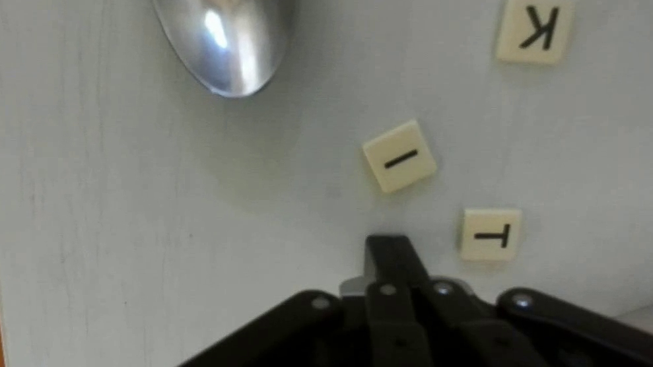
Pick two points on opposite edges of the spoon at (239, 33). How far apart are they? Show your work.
Actual span ≈ 3.3 cm
Endpoints: (164, 33), (292, 33)
Apparent span = 292 − 164 = 128 px
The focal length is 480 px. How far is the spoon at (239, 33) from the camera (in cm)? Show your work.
Distance from the camera = focal length × actual span / apparent span = 480 × 3.3 / 128 = 12.4 cm
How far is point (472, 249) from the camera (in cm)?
16.7
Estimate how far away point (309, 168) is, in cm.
15.8
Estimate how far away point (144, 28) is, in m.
0.142
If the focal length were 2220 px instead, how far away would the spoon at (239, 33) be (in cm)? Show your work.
Distance from the camera = focal length × actual span / apparent span = 2220 × 3.3 / 128 = 57.2 cm
